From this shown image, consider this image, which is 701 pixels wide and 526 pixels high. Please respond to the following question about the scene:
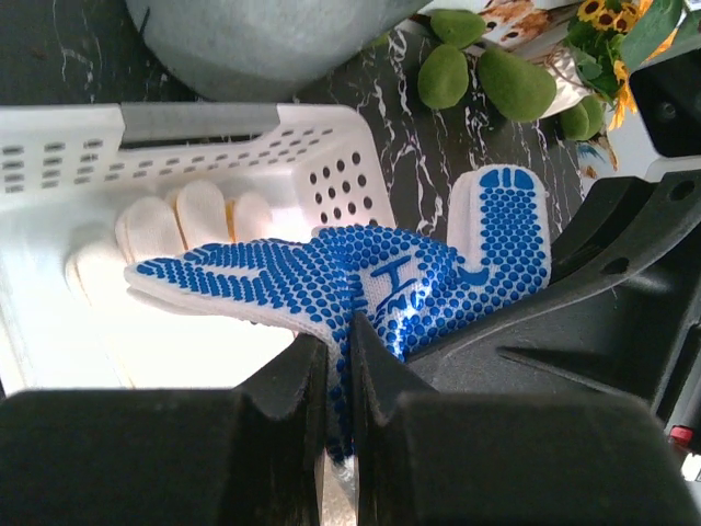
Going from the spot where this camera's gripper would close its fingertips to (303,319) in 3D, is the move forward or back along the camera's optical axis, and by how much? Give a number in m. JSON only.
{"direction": "back", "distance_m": 0.023}

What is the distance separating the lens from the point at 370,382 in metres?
0.084

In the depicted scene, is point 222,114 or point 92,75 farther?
point 92,75

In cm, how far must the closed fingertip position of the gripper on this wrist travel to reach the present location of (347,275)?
1.6

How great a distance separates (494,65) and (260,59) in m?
0.347

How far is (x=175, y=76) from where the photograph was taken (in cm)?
28.1

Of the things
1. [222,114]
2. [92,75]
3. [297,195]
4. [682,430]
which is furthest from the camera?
[297,195]

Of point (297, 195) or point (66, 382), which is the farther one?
point (297, 195)

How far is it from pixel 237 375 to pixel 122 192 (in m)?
0.133

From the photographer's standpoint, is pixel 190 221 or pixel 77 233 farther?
pixel 190 221

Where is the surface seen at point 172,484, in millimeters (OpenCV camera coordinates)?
(-12, 15, 30)

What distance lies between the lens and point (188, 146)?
0.755ft

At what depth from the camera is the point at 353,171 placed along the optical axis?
11.15 inches

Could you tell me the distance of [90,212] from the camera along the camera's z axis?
9.42 inches

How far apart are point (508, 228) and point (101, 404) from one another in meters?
0.154

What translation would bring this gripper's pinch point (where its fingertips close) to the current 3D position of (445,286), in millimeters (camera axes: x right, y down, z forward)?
(37, -12, 3)

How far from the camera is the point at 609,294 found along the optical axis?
0.143 m

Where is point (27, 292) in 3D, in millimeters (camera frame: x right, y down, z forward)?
(-162, 13, 219)

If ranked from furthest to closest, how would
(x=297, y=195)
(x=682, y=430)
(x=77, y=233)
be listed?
(x=297, y=195) > (x=77, y=233) > (x=682, y=430)

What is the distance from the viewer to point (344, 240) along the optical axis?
162mm

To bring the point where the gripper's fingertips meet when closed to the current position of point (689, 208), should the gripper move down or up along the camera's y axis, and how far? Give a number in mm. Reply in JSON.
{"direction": "up", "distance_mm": 37}

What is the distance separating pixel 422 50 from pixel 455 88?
62mm

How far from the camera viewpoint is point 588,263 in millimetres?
146

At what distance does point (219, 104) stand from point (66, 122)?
70mm

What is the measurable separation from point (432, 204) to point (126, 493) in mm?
422

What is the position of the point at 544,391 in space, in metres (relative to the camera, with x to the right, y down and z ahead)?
(0.069, 0.043, 0.145)

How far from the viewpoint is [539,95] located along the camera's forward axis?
19.62 inches
